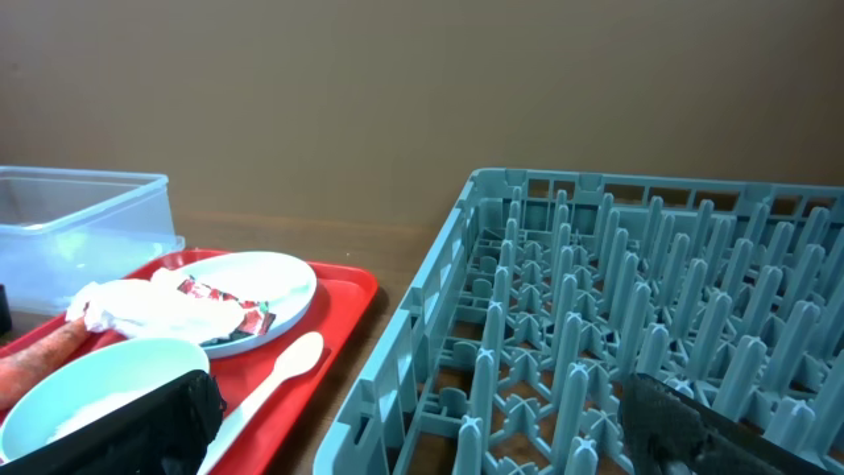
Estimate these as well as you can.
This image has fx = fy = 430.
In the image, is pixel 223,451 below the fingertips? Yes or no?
Yes
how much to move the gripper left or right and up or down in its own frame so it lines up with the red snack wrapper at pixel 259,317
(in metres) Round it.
Left: 0.15 m and down: 0.16 m
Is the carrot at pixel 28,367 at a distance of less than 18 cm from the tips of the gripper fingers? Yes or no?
No
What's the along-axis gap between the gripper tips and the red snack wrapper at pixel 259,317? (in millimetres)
258 mm
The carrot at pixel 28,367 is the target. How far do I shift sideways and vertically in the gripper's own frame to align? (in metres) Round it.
Left: 0.32 m and down: 0.17 m
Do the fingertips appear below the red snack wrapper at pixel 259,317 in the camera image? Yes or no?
Yes
